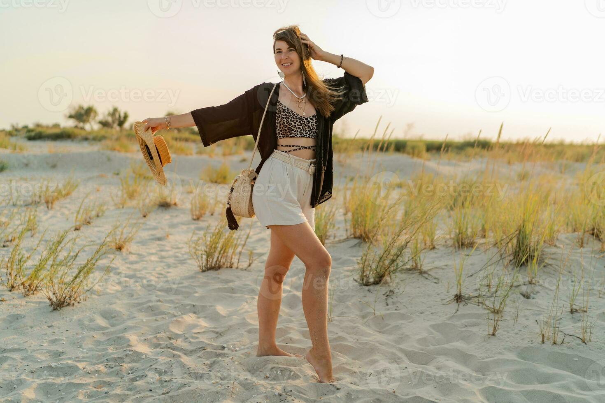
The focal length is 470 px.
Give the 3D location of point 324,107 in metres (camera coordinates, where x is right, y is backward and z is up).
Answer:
(0.14, -2.83, 0.57)

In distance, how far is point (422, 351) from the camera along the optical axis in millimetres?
3158

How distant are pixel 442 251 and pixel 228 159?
8.98 m

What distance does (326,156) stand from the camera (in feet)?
9.35

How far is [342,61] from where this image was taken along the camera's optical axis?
2.96 metres

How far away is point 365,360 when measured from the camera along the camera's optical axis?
3.10 m

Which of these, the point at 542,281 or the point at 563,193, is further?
the point at 563,193

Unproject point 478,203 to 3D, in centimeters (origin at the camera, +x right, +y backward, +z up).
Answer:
(200, -530, -3)

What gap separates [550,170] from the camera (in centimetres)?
937

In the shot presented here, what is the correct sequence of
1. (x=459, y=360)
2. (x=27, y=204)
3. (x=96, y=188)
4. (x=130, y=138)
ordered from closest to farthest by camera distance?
(x=459, y=360) → (x=27, y=204) → (x=96, y=188) → (x=130, y=138)

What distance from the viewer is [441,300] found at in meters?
3.88

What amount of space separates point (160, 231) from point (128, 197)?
5.13ft

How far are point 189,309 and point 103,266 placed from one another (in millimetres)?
1459

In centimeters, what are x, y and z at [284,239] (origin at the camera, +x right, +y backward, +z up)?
(-10, -264, -22)

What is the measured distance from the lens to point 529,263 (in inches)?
155

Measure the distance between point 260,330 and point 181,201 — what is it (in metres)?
5.34

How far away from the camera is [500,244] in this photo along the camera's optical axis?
4250mm

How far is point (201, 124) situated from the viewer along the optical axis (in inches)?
109

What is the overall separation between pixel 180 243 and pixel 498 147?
3.91 m

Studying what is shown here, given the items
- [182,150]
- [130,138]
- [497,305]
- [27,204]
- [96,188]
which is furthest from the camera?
[130,138]

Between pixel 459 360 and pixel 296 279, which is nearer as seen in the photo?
pixel 459 360

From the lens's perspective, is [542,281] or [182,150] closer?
[542,281]

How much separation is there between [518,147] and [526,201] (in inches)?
30.8
